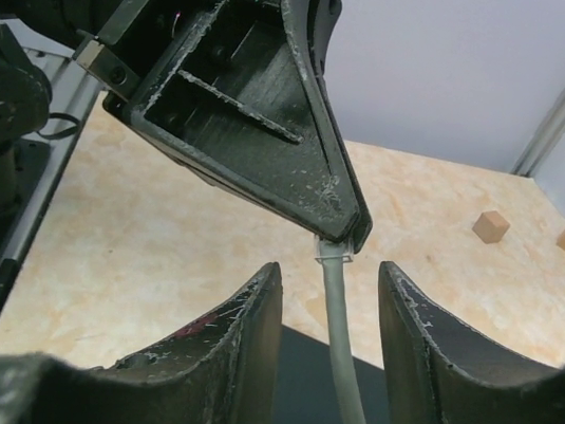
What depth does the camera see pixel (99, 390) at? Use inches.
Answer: Approximately 1.6 in.
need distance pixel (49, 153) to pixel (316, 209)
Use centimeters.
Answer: Approximately 42.0 cm.
